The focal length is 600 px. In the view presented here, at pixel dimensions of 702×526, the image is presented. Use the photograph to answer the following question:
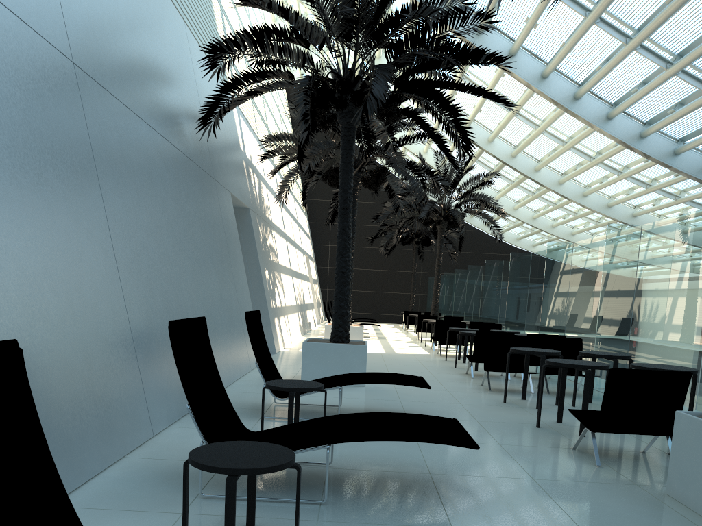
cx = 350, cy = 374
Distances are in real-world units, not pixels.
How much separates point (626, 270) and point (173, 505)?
7.73m

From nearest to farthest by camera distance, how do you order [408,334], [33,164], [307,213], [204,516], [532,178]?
[204,516] < [33,164] < [532,178] < [408,334] < [307,213]

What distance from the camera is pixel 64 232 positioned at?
4399 mm

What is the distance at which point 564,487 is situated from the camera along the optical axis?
4566 mm

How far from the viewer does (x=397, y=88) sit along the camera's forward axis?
9.06 metres

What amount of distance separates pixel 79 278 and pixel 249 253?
905cm

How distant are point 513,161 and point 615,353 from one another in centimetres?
1435

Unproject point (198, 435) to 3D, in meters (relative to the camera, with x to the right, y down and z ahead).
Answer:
(-1.43, 0.58, 5.62)

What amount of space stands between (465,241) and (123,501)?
31.9m

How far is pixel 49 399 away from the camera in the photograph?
3816mm

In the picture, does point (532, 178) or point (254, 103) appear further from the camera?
point (532, 178)

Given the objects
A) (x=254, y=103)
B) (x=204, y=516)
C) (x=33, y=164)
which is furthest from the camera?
(x=254, y=103)

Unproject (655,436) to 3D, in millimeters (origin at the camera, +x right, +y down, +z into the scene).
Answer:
(2853, 586, 5596)

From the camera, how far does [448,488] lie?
440 centimetres

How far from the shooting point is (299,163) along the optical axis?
428 inches

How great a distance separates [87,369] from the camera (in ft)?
14.4

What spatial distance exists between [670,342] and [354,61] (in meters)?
5.93

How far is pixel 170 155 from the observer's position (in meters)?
7.57

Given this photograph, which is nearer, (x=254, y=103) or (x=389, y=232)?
(x=254, y=103)

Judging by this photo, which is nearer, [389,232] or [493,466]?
[493,466]

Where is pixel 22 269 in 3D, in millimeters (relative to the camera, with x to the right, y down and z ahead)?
(-2064, -659, 3761)

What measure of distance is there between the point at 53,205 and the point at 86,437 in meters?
1.69

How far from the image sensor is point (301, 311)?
20.9m
